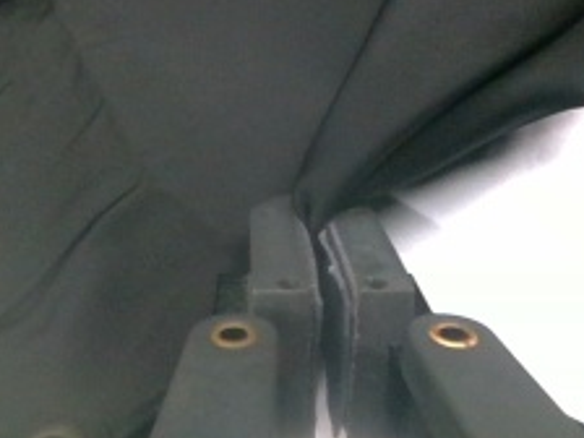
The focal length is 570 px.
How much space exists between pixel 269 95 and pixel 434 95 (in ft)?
0.188

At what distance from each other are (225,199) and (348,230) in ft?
0.164

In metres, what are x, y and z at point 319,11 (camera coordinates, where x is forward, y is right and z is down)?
(0.159, 0.008, -0.058)

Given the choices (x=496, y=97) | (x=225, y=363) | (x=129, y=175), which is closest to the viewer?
(x=225, y=363)

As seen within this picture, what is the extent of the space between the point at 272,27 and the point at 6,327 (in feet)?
0.343

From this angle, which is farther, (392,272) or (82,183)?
(82,183)

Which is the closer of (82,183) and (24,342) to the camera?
(24,342)

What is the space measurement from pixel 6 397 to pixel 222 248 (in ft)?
0.174

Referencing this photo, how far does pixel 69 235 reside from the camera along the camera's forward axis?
13.5 cm

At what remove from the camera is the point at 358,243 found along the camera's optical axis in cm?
8.7

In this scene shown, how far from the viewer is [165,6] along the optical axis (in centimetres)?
17.0

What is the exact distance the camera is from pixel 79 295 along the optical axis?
0.123 m

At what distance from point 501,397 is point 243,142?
0.323 ft

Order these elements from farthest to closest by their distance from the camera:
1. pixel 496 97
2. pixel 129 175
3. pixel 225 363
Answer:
pixel 129 175
pixel 496 97
pixel 225 363

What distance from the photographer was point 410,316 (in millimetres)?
75

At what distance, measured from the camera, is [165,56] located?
0.164 m

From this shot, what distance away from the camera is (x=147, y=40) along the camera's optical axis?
0.551 feet

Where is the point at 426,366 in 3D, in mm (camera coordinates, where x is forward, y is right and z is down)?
(64, 15, 16)

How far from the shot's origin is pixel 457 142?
0.110 m

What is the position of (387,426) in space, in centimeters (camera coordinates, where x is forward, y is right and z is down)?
(7.9, 1.3, 2.8)

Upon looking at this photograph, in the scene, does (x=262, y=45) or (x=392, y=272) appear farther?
(x=262, y=45)

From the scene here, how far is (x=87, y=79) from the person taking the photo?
0.552ft
